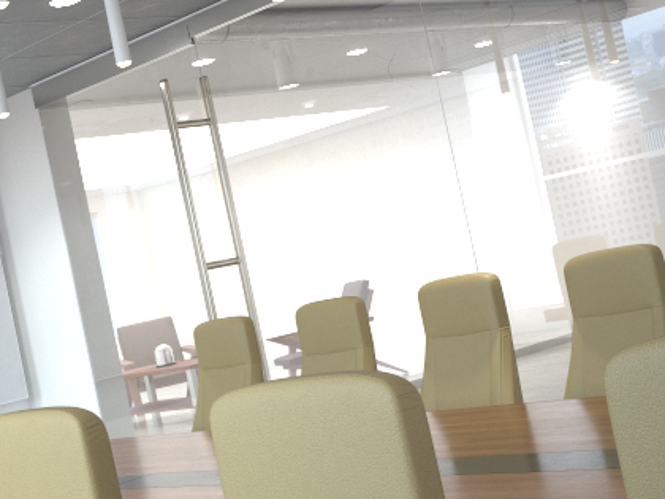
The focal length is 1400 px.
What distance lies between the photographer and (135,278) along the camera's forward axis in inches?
423

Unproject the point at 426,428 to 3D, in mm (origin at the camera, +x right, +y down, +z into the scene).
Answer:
(141, 272, 2178)

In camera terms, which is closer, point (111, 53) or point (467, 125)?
point (467, 125)

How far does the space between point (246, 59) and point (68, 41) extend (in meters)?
1.32

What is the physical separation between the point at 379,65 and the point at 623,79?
5.50 ft

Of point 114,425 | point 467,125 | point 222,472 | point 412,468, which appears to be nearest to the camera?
point 412,468

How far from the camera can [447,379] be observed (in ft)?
21.2

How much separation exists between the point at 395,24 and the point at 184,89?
1.99 meters

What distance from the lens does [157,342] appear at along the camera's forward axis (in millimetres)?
10674

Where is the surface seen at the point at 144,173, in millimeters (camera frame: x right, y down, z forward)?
(-1410, -574, 10507)

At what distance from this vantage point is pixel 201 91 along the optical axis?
9964 mm

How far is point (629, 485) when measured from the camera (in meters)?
1.88

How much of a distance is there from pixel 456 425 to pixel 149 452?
1.71 m

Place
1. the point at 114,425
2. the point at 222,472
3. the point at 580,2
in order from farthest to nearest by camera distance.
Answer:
the point at 114,425 > the point at 580,2 > the point at 222,472

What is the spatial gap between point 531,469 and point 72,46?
681 centimetres

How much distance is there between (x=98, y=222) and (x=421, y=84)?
11.1 ft

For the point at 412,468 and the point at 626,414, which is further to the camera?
the point at 412,468

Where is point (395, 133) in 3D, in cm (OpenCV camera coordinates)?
(38, -72, 885)

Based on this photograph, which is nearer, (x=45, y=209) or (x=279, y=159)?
(x=279, y=159)

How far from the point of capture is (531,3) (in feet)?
26.5

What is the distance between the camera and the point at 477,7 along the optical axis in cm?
832

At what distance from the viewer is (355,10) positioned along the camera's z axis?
8928 mm

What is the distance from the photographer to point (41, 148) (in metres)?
11.4
